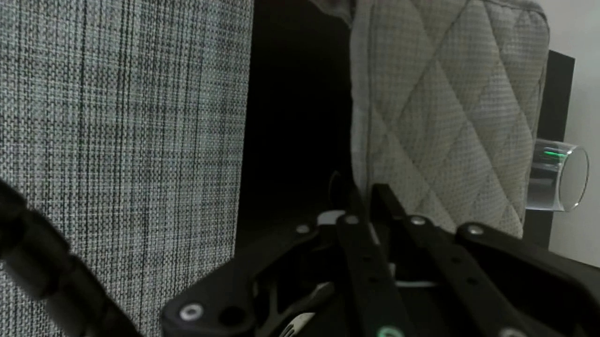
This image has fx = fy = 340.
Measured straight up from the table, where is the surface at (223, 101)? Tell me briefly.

The surface at (223, 101) is 0.0 inches above the table.

